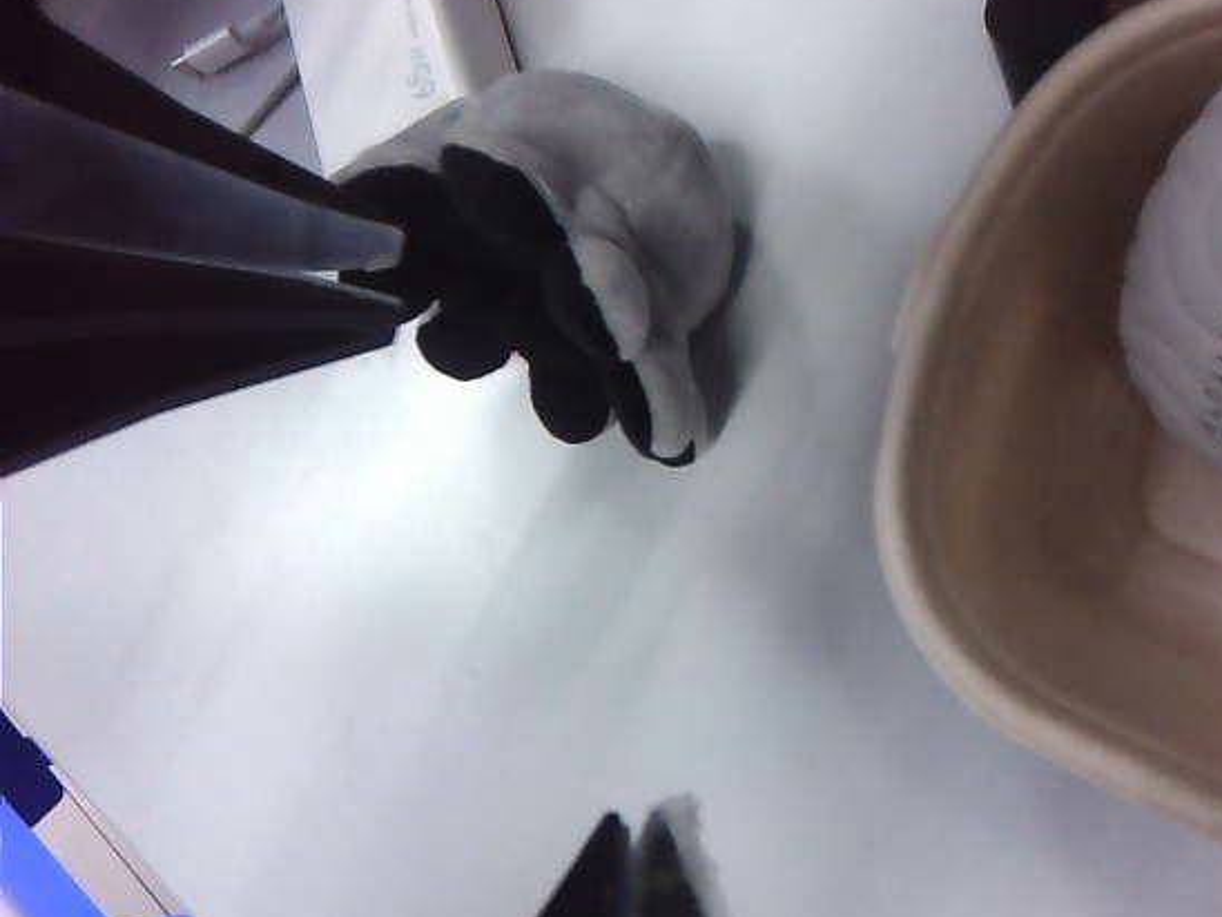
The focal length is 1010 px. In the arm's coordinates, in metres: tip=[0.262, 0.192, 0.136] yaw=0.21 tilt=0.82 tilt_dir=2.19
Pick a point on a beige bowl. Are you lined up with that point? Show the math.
Beige bowl: at (1207, 641)
Spot straight below the gripper: (915, 724)
Error right in the picture ~ 0.053 m
Error up in the picture ~ 0.016 m
Picture right, in the arm's axes = (cos(yaw), sin(yaw)) = (cos(0.21), sin(0.21)) = (0.978, 0.208)
Picture up, in the arm's axes = (-sin(yaw), cos(yaw)) = (-0.208, 0.978)
Move = error right * picture right + error up * picture up = 0.053 * (0.978, 0.208) + 0.016 * (-0.208, 0.978) = (0.049, 0.027) m
Target = tip + move = (0.262, 0.192) + (0.049, 0.027) = (0.311, 0.219) m
Distance to move = sqrt(0.049**2 + 0.027**2) = 0.056 m
Lined up (within 0.02 m)? 0.056 >= 0.02, so no
